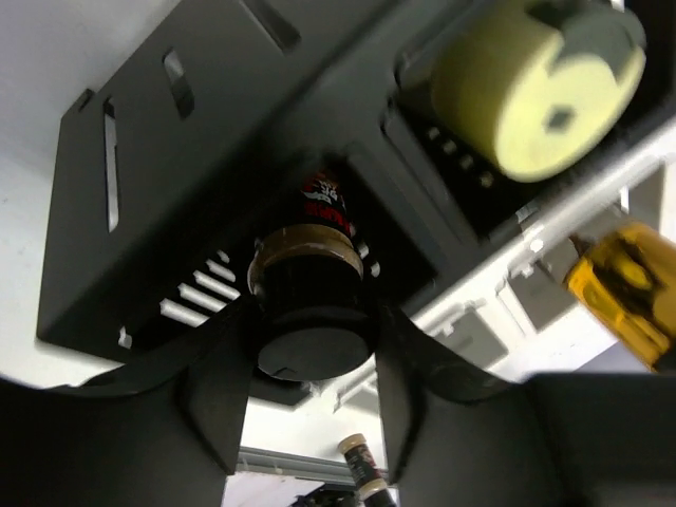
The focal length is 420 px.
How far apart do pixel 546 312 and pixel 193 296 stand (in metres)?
0.18

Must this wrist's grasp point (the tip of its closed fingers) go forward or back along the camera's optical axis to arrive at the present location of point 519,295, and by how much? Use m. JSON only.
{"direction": "forward", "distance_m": 0.050}

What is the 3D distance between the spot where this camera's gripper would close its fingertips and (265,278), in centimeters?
3.0

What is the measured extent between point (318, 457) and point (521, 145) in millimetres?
582

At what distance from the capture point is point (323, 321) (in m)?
0.11

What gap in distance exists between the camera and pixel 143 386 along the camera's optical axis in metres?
0.07

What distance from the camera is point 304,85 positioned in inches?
3.32

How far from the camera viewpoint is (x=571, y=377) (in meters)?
0.03

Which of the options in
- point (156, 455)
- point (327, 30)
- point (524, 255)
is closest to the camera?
point (156, 455)

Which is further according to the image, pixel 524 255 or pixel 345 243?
pixel 524 255

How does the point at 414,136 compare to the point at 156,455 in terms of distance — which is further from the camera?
the point at 414,136

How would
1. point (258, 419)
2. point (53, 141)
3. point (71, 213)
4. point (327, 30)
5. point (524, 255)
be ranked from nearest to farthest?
point (327, 30) < point (71, 213) < point (524, 255) < point (53, 141) < point (258, 419)

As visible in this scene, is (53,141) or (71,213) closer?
(71,213)

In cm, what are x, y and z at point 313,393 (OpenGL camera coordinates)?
(-0.7, -5.6, -17.2)

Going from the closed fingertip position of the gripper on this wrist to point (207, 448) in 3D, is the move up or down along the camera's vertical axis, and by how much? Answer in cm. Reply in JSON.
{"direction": "down", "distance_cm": 2.5}

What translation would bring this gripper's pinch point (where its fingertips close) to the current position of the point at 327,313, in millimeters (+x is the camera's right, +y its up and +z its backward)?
(5, 2, 36)

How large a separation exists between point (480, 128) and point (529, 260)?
78 mm

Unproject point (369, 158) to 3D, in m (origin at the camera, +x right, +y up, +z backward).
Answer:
(0.009, 0.024, -0.100)

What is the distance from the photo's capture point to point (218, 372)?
9.7 cm

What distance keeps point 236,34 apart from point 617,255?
0.509 feet

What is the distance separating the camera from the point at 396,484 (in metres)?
0.10

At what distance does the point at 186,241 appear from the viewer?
0.10 metres

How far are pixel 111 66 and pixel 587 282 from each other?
220mm

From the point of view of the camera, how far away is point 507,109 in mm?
104

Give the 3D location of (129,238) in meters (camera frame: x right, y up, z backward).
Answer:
(-0.049, 0.005, -0.101)

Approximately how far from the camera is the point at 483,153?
0.392 feet

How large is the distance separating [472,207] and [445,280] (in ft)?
0.09
